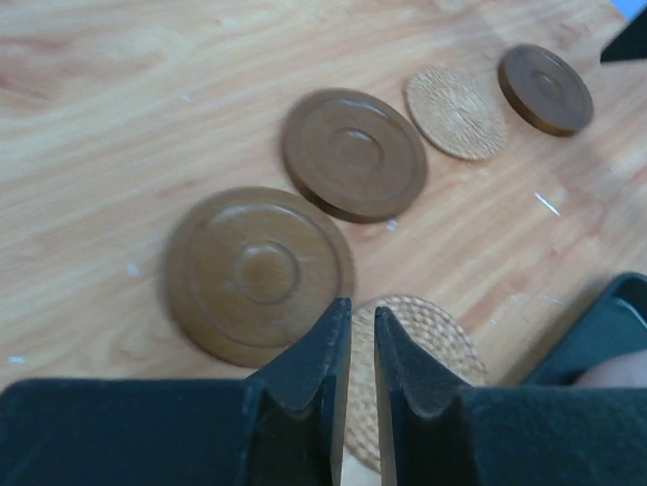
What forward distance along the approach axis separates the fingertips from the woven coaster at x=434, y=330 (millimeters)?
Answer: 66 mm
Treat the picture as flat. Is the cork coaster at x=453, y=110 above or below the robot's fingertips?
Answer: above
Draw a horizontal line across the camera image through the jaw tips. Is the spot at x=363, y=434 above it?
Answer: no
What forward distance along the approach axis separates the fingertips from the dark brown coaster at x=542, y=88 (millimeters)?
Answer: 328 mm
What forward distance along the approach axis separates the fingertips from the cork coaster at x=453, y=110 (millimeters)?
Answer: 254 mm
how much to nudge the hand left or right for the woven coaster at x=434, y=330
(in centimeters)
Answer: right 4.6 cm
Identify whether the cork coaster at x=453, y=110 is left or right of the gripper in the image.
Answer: right
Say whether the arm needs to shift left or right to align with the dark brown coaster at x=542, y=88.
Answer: right
